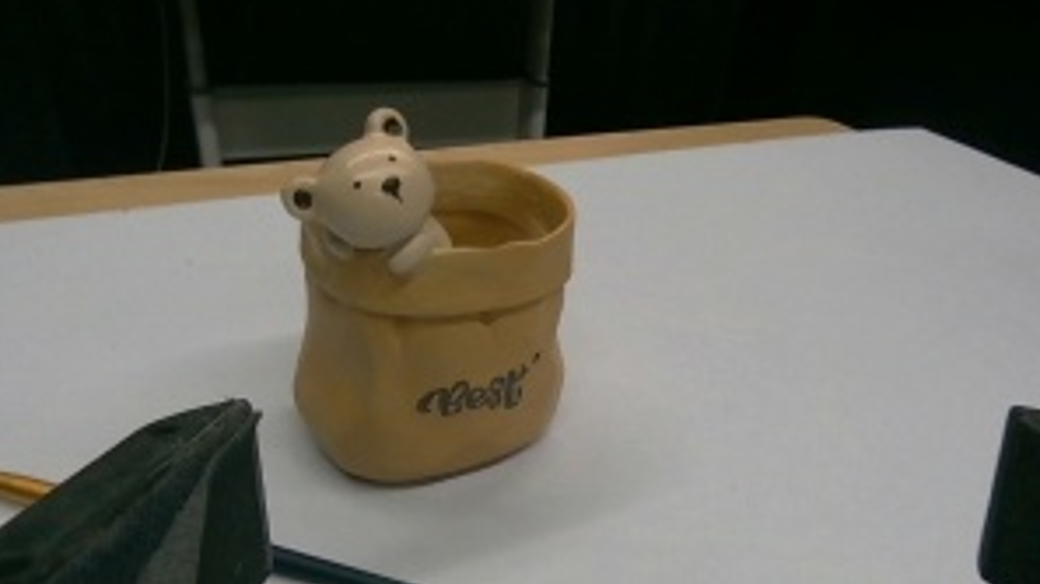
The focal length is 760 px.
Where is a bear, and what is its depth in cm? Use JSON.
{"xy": [362, 208], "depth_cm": 17.4}
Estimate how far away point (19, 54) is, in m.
1.271
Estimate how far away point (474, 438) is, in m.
0.228
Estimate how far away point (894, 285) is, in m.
0.382
